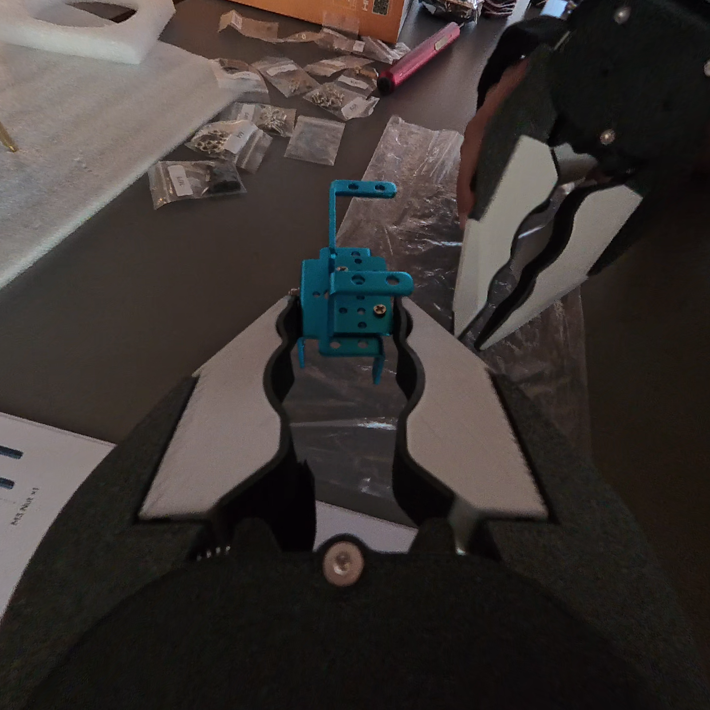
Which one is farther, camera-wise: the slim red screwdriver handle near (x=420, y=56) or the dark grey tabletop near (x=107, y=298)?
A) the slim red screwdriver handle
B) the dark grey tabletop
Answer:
A
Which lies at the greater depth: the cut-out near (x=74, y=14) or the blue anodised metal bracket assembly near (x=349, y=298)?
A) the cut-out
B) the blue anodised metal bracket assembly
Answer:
A
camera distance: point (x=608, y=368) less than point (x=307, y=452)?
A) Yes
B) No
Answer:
B
